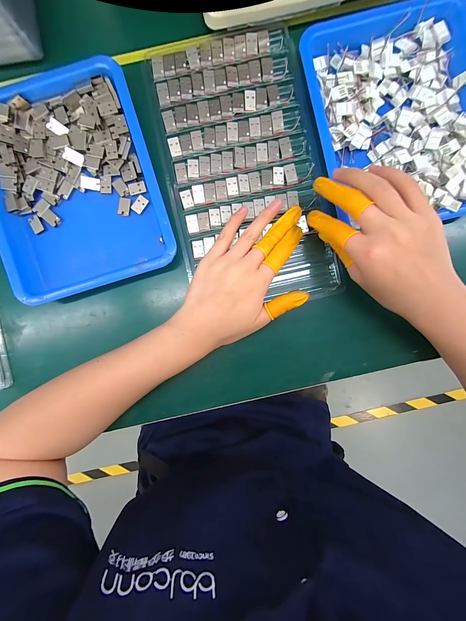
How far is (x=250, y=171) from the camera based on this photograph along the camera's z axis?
26.7cm

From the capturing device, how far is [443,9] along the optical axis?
0.251m

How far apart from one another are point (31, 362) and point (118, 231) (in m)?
0.183

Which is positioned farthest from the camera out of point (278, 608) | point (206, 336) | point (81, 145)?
point (81, 145)

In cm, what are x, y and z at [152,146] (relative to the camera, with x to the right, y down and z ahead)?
(-8.8, -17.9, 27.3)

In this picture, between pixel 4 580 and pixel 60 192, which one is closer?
pixel 4 580

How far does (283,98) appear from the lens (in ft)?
0.875

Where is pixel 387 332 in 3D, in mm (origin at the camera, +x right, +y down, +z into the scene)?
(172, 24, 278)

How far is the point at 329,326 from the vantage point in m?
0.278

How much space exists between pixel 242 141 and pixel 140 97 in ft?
0.399

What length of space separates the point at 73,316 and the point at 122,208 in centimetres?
13.1

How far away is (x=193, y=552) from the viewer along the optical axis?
7.52 inches

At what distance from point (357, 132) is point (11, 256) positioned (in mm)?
372

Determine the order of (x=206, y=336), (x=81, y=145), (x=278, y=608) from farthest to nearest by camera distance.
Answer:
(x=81, y=145) > (x=206, y=336) > (x=278, y=608)

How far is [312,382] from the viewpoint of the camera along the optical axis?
0.284 meters

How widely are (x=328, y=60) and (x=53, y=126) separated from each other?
294mm

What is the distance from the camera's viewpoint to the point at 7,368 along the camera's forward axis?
0.281 metres

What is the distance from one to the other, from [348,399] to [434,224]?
0.992 meters

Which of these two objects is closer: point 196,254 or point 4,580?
point 4,580

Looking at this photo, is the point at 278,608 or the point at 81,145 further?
the point at 81,145

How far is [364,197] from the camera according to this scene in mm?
205

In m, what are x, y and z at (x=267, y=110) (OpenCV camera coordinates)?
(0.037, -0.214, 0.267)

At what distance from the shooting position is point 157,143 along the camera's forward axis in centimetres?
27.4
